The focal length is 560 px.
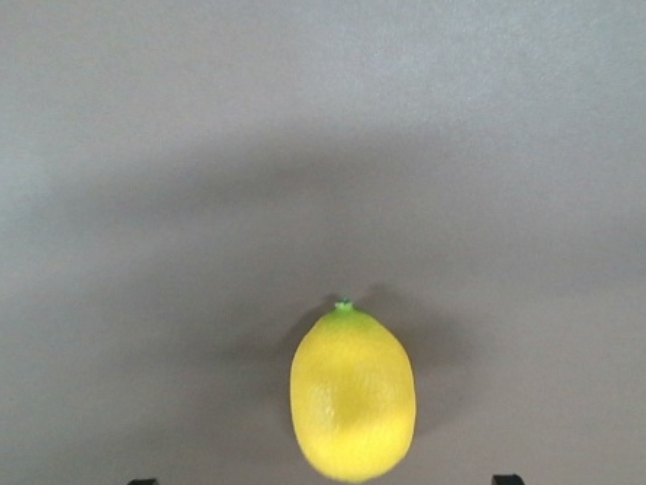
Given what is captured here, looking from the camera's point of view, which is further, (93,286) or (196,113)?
(93,286)

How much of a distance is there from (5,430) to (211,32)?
0.24 m

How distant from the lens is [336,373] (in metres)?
0.24

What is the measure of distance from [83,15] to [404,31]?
14.2cm

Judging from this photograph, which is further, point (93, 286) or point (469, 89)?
point (93, 286)

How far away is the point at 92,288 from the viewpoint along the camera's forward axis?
292mm

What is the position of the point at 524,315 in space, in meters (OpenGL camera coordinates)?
(0.101, -0.037, -0.273)

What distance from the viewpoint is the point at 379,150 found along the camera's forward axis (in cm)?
26.3

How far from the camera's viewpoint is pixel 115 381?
30.2 cm

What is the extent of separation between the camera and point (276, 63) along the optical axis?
0.849ft

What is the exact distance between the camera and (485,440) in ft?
0.95

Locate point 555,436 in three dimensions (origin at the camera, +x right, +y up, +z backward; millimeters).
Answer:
(124, -104, -286)

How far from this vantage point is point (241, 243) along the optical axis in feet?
0.92

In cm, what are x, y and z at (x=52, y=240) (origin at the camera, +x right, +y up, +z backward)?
(-13.3, 0.1, -28.8)

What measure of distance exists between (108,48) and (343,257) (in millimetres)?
142

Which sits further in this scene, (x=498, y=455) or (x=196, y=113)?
(x=498, y=455)

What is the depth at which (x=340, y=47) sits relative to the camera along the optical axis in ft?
0.83

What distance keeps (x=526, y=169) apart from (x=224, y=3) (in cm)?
15.4

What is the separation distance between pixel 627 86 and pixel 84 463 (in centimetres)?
34.0

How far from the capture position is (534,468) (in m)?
0.29

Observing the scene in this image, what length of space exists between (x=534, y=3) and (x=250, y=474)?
0.902 ft
